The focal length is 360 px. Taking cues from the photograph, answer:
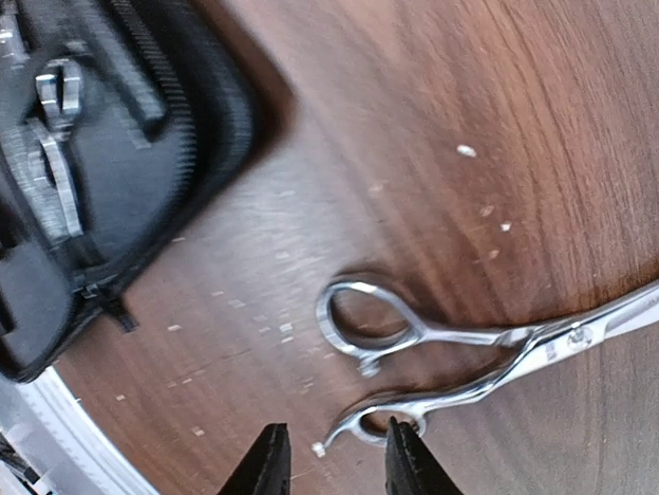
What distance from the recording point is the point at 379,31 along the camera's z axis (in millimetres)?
76

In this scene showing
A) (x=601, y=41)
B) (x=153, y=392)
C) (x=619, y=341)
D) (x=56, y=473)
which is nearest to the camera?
(x=601, y=41)

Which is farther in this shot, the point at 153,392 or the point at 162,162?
the point at 153,392

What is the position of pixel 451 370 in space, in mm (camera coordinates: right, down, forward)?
(38, 38, 103)

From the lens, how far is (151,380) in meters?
0.15

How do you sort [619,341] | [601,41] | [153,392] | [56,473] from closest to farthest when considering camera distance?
[601,41] → [619,341] → [153,392] → [56,473]

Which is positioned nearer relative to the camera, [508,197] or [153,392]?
[508,197]

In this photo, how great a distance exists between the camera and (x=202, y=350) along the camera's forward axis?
0.13 meters

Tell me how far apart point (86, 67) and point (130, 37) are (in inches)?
0.94

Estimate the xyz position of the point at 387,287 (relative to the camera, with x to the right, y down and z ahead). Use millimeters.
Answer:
(16, 11, 99)

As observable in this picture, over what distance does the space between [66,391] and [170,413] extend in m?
0.12

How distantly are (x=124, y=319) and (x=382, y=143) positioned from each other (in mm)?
129

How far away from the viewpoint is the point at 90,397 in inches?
7.24

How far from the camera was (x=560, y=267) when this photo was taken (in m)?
0.08

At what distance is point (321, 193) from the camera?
9.5 centimetres

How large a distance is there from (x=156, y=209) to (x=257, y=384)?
7.3 centimetres

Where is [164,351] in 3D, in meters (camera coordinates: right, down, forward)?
(-0.070, 0.044, 0.137)

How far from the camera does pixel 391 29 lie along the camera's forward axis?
75 mm

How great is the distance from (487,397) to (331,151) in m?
0.09

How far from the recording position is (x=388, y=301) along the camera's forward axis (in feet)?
0.33

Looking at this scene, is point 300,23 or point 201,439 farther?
point 201,439

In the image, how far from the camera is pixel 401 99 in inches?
3.17

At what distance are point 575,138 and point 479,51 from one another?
0.03 m
